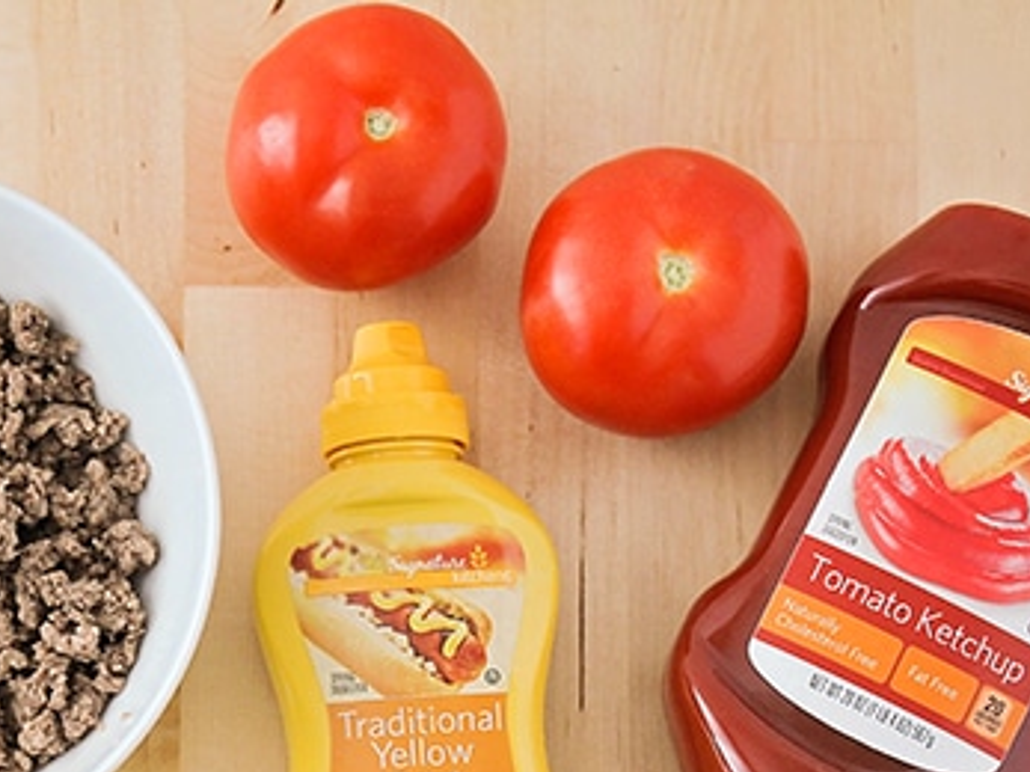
narrower than 0.2 m, the red tomato near (663, 292)? (yes/no)

yes

